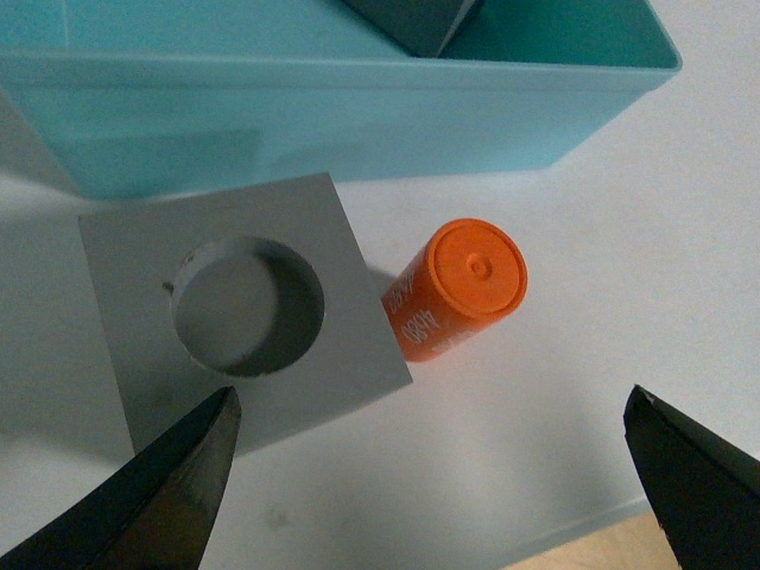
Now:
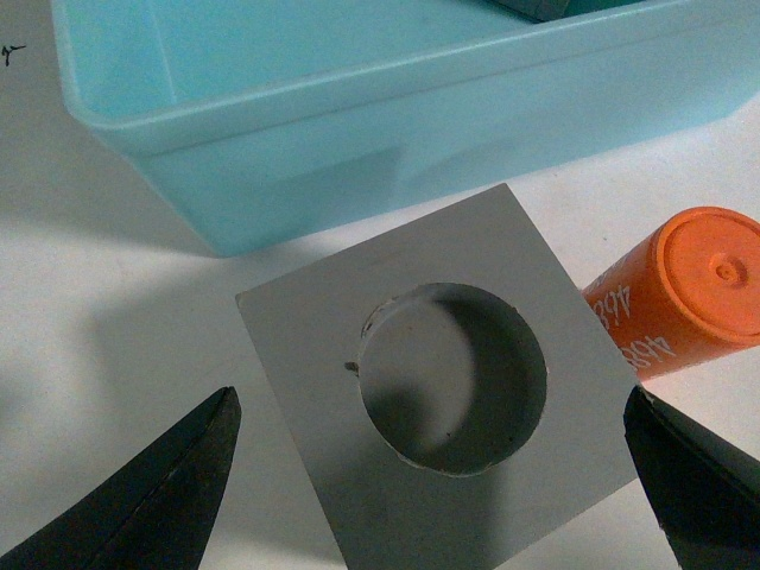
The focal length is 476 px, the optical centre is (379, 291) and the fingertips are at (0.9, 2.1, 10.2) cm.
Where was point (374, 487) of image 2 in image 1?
[165, 378]
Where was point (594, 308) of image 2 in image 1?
[396, 287]
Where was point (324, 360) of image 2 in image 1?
[146, 278]
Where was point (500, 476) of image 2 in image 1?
[270, 383]
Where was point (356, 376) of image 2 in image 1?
[169, 294]
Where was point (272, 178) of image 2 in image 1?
[135, 133]
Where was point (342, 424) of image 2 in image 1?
[150, 329]
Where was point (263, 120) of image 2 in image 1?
[125, 79]
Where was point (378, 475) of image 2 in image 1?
[170, 370]
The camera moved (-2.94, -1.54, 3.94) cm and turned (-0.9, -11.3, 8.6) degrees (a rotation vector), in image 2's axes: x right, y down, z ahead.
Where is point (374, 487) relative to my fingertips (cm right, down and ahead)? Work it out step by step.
Same point in image 1: (165, 378)
Lens distortion: small
Corrected for the turn = (165, 378) rotated by (0.9, 11.3, -8.6) degrees = (284, 387)
Shift in y = 387 - 487 = -100 px
Pixels from centre = 387 - 291 = 96 px
Depth = (focal length × move down - pixels from centre × move ahead) / shift = (476 × (-1.54) - 96 × 3.94) / (-100) = (-733.04 - 378.24) / (-100) = -1111.28 / (-100) = 11.1 cm
Right of the camera = (x - centre x) × depth / focal length = (374 - 379) × 11.1 / 476 = -0.1 cm
Down from the camera = (y - centre y) × depth / focal length = (487 - 291) × 11.1 / 476 = 4.6 cm
From the fingertips = (right, down, depth) - fingertips = (-0.1, 4.6, 11.1) - (0.9, 2.1, 10.2) = (-1.0, 2.5, 0.9) cm
Is that point where the fingertips would close? no
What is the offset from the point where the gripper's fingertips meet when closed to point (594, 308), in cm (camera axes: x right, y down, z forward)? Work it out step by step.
Same point in image 1: (396, 287)
Lens distortion: small
Corrected for the turn = (396, 287) rotated by (0.9, 11.3, -8.6) degrees = (490, 270)
Shift in x = 490 - 594 = -104 px
Pixels from centre = 490 - 379 = 111 px
Depth = (focal length × move right - pixels from centre × move ahead) / shift = (476 × (-2.94) - 111 × 3.94) / (-104) = (-1399.44 - 437.34) / (-104) = -1836.78 / (-104) = 17.7 cm
Right of the camera = (x - centre x) × depth / focal length = (594 - 379) × 17.7 / 476 = 8.0 cm
Down from the camera = (y - centre y) × depth / focal length = (308 - 291) × 17.7 / 476 = 0.6 cm
From the fingertips = (right, down, depth) - fingertips = (8.0, 0.6, 17.7) - (0.9, 2.1, 10.2) = (7.1, -1.5, 7.5) cm
Is that point where the fingertips would close? no
